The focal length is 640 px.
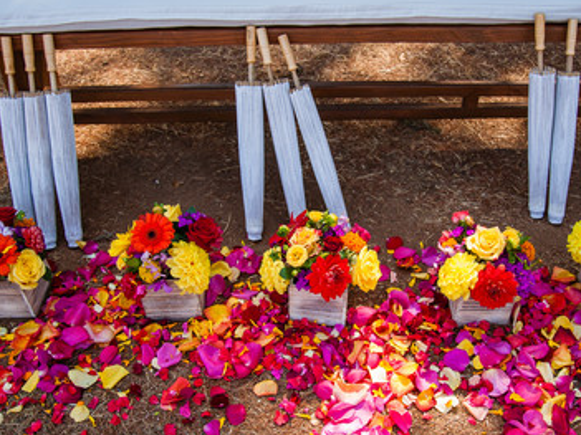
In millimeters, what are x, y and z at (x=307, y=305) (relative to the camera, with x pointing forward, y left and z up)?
(2163, -57, -294)

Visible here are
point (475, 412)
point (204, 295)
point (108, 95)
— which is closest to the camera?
point (475, 412)

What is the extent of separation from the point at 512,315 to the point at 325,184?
85 cm

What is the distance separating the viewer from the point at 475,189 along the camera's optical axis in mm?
2810

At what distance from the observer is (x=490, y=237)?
6.68 ft

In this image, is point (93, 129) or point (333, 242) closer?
point (333, 242)

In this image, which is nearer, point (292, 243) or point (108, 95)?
point (292, 243)

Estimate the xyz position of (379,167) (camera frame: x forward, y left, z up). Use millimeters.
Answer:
(2948, -415, 230)

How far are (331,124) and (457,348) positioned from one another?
149 centimetres

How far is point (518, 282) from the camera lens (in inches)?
81.3

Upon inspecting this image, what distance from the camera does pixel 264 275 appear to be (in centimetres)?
213

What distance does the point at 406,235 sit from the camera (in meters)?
2.60

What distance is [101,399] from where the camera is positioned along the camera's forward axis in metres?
2.07

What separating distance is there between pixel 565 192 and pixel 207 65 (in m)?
2.13

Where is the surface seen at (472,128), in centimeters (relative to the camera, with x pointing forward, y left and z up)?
(316, -91, 45)

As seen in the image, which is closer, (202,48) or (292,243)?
(292,243)

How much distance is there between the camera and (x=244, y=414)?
2.00 m

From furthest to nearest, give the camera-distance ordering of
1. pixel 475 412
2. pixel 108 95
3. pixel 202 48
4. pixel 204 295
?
pixel 202 48
pixel 108 95
pixel 204 295
pixel 475 412

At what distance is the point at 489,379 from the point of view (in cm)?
204

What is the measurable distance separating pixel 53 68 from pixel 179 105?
1.17 m

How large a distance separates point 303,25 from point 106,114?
1.06 metres

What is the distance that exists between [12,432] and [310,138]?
137 cm

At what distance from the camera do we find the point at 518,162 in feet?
9.67
